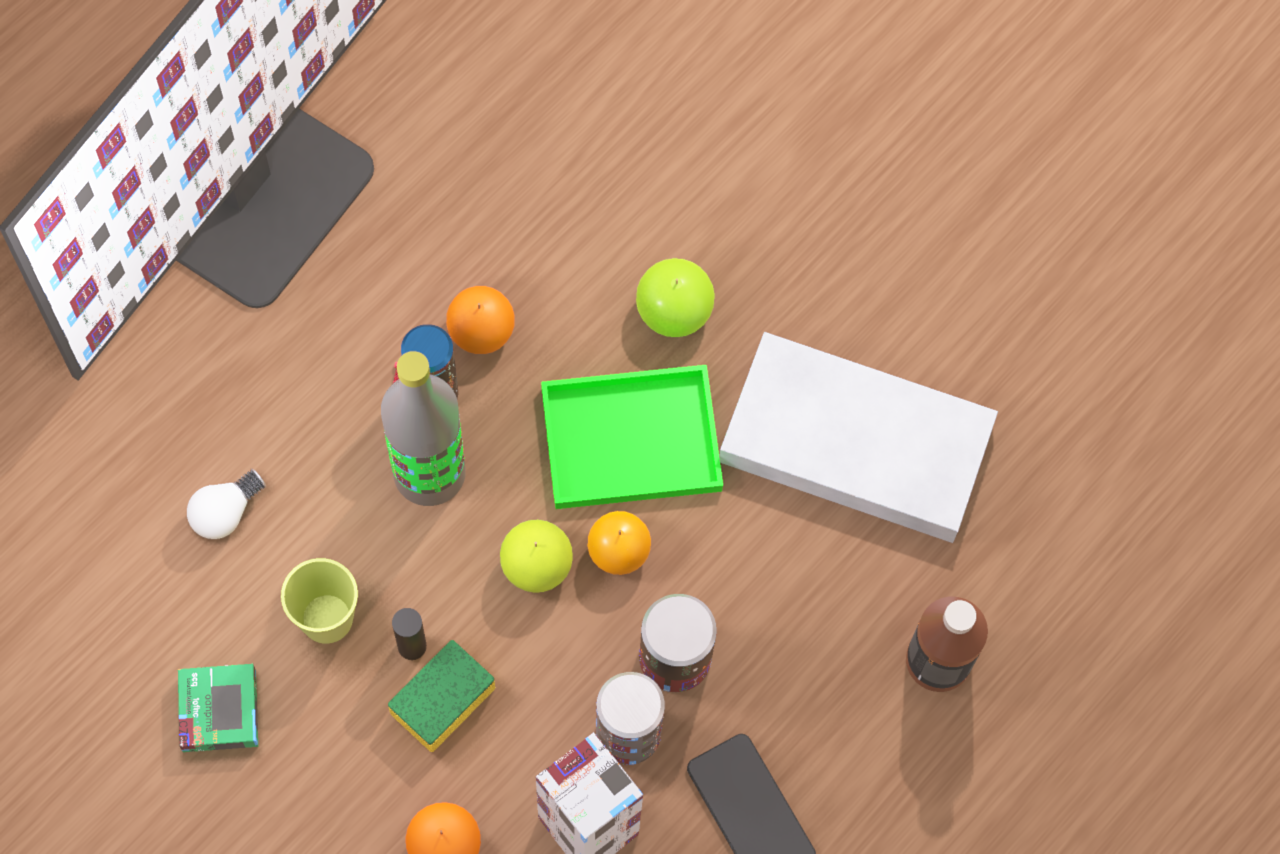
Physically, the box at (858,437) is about 0.26 metres in length.
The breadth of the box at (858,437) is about 0.15 metres.
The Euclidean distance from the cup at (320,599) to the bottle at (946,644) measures 0.64 metres.
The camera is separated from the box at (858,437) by 2.75 metres.
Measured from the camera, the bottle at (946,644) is 2.58 metres away.
